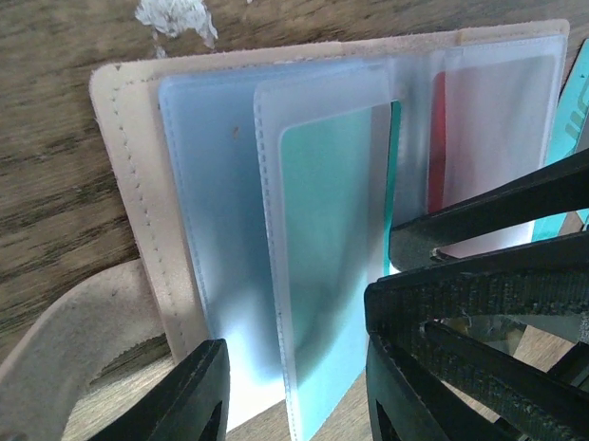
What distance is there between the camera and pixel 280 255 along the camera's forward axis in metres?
0.08

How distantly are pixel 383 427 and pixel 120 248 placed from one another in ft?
0.23

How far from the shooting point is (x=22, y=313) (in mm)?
78

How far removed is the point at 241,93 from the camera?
8.3cm

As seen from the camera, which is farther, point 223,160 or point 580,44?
point 580,44

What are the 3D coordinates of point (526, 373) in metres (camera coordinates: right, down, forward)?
(0.053, 0.035, 0.083)

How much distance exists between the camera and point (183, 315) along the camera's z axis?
9.4cm

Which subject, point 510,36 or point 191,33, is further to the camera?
point 510,36

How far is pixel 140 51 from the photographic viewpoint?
7.5cm

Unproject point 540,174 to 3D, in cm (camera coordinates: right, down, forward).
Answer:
(7.1, -1.3, 10.7)

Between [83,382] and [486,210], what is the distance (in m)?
0.12

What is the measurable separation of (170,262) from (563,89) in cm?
17.3

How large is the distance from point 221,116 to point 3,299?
59 mm

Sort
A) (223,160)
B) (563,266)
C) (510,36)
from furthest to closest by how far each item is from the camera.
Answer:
(510,36) > (223,160) > (563,266)

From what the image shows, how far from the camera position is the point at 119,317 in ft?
0.28

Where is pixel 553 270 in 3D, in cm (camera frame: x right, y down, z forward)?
(4.6, 0.9, 6.5)

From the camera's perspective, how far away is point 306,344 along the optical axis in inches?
3.85

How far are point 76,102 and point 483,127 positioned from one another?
12.2 cm

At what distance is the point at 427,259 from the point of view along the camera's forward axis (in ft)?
0.40

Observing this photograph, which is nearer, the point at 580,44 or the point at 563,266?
the point at 563,266

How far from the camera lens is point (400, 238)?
0.400ft

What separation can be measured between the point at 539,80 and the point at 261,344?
5.26 inches

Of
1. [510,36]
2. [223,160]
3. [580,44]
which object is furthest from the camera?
[580,44]
